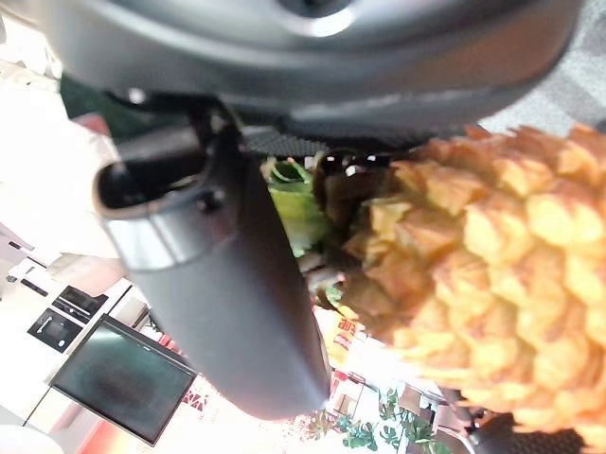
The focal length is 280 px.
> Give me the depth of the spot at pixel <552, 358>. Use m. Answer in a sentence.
The camera's distance to the spot at pixel <552, 358> comes out to 0.068 m.
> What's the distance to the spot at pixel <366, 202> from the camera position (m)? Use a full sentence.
The estimated depth of the spot at pixel <366, 202> from the camera is 0.090 m.
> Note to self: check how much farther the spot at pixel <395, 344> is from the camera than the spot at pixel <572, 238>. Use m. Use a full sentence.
From the camera, the spot at pixel <395, 344> is more distant than the spot at pixel <572, 238> by 0.020 m.
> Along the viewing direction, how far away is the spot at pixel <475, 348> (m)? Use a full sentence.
Along the camera's viewing axis, the spot at pixel <475, 348> is 0.074 m out.
